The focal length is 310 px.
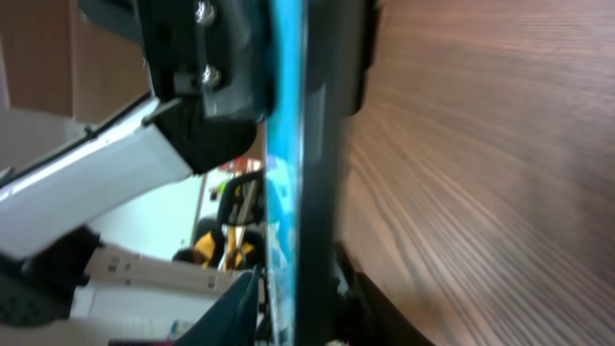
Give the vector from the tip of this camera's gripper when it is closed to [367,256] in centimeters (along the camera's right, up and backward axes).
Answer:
(9.6, -9.3, -38.0)

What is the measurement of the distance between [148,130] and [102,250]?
185mm

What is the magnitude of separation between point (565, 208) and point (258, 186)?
1.834 metres

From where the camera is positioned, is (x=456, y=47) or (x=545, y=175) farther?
(x=456, y=47)

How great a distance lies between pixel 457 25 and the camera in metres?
0.375

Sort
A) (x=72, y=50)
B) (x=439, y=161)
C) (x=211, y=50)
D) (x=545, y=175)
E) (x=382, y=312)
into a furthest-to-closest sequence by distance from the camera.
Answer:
(x=72, y=50)
(x=439, y=161)
(x=545, y=175)
(x=211, y=50)
(x=382, y=312)

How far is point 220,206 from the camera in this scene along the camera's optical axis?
204.3cm

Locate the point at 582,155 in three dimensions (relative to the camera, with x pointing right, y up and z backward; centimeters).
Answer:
(20.4, 1.3, -22.6)

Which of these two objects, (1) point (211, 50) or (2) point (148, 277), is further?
(2) point (148, 277)

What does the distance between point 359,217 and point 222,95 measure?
17.19 inches

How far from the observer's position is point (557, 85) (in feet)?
0.827

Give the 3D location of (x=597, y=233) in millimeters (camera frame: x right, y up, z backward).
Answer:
(199, -41, -210)

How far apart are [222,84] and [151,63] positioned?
47 millimetres

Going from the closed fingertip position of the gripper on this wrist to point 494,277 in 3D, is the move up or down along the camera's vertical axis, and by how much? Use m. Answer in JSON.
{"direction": "down", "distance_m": 0.058}

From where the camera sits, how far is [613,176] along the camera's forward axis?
20.8 centimetres

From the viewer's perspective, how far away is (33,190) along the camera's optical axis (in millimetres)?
232

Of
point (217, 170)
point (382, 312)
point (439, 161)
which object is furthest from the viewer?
point (217, 170)

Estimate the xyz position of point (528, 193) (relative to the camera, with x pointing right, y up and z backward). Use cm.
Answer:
(18.8, -1.8, -25.8)

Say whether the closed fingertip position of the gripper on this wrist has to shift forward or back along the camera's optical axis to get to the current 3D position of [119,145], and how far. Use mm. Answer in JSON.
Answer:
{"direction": "forward", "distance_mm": 126}

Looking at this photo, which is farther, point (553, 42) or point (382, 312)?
point (553, 42)

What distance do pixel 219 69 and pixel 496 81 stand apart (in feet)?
0.999

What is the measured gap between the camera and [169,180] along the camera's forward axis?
241mm

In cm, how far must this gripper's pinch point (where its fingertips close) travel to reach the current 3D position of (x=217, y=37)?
8.5

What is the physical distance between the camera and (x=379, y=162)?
0.490 m

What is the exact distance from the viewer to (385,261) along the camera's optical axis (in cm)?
42.8

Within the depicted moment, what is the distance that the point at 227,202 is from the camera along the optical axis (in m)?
2.015
